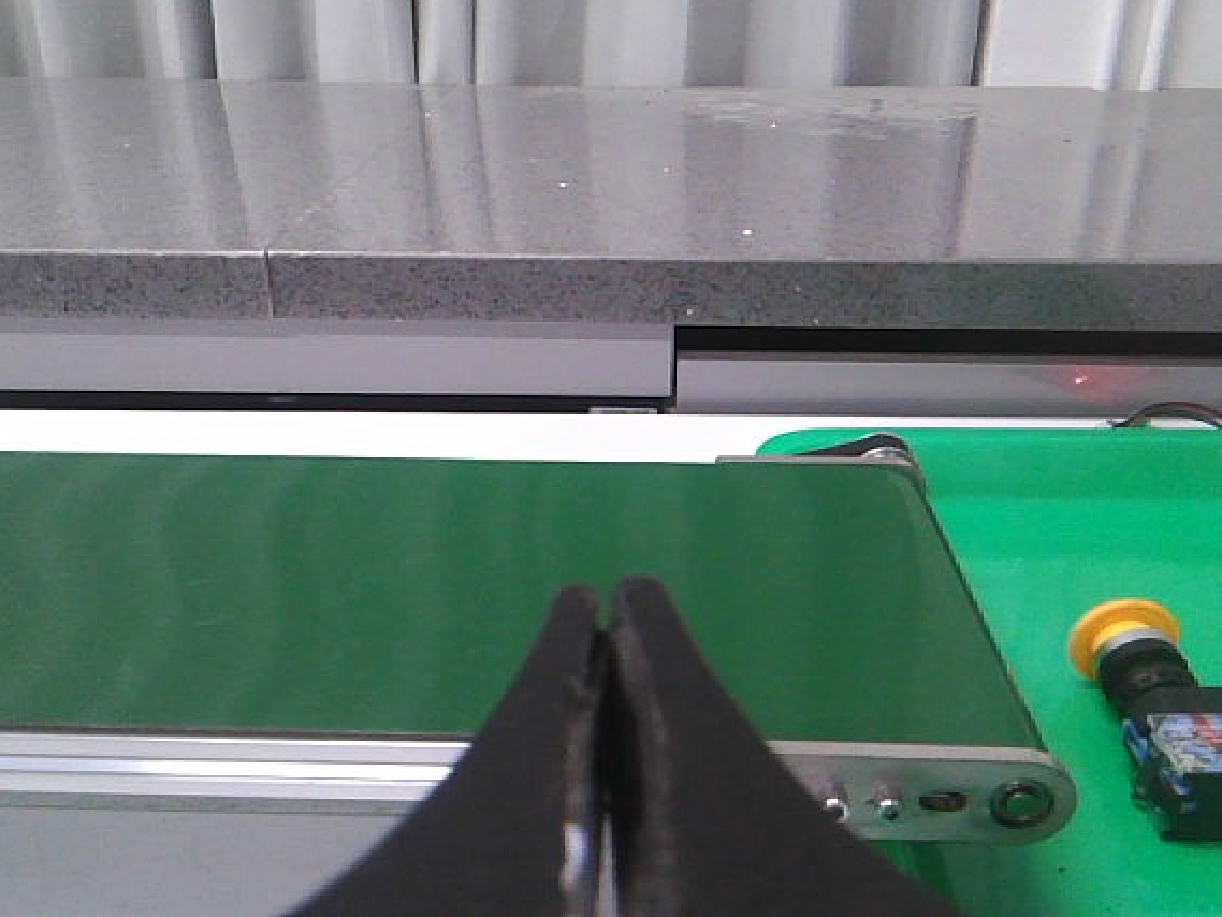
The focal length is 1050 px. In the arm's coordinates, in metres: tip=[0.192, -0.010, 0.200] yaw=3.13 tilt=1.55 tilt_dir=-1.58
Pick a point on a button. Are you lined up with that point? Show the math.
Button: at (1169, 701)
Going straight down, the gripper lands: below the picture
Error right in the picture ≈ 0.173 m
Error up in the picture ≈ 0.187 m
Picture right, in the arm's axes = (cos(yaw), sin(yaw)) = (cos(3.13), sin(3.13)) = (-1.000, 0.012)
Picture up, in the arm's axes = (-sin(yaw), cos(yaw)) = (-0.012, -1.000)
Move = error right * picture right + error up * picture up = 0.173 * (-1.000, 0.012) + 0.187 * (-0.012, -1.000) = (-0.175, -0.185) m
Goal = tip + move = (0.192, -0.010) + (-0.175, -0.185) = (0.017, -0.195) m
Length of the move = sqrt((-0.175)^2 + (-0.185)^2) = 0.255 m
Lined up (within 0.02 m)? 0.255 >= 0.02, so no
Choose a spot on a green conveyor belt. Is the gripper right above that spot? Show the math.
Green conveyor belt: at (419, 587)
Going straight down, the gripper lands: below the picture
Error right in the picture ≈ -0.067 m
Error up in the picture ≈ 0.190 m
Picture right, in the arm's axes = (cos(yaw), sin(yaw)) = (cos(3.13), sin(3.13)) = (-1.000, 0.012)
Picture up, in the arm's axes = (-sin(yaw), cos(yaw)) = (-0.012, -1.000)
Move = error right * picture right + error up * picture up = -0.067 * (-1.000, 0.012) + 0.190 * (-0.012, -1.000) = (0.065, -0.191) m
Goal = tip + move = (0.192, -0.010) + (0.065, -0.191) = (0.257, -0.201) m
Length of the move = sqrt(0.065^2 + (-0.191)^2) = 0.202 m
Lined up (within 0.02 m)? 0.202 >= 0.02, so no
